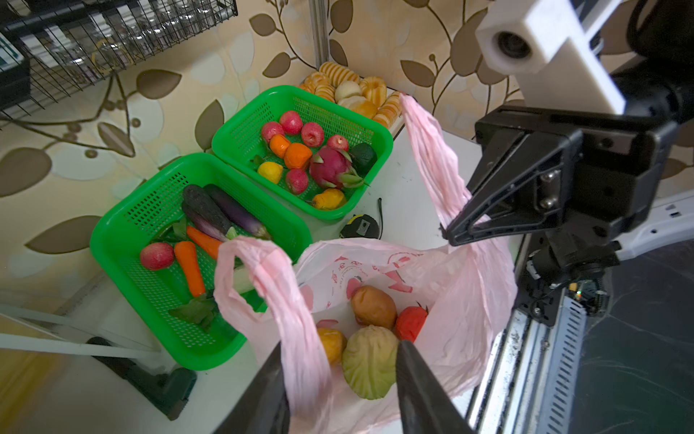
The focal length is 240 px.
If the gripper visits the brown potato and then comes home, is the homeward part of the trip rightward as seen from the wrist camera? Answer in JSON.
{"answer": "no"}
Is the statement 'the brown potato is to the left of the gripper, as the camera sees it' true or false? Answer in JSON.
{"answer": "false"}
Towing the handle and the green cabbage away from the lens together, is the handle the trailing one? Answer in JSON.
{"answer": "yes"}
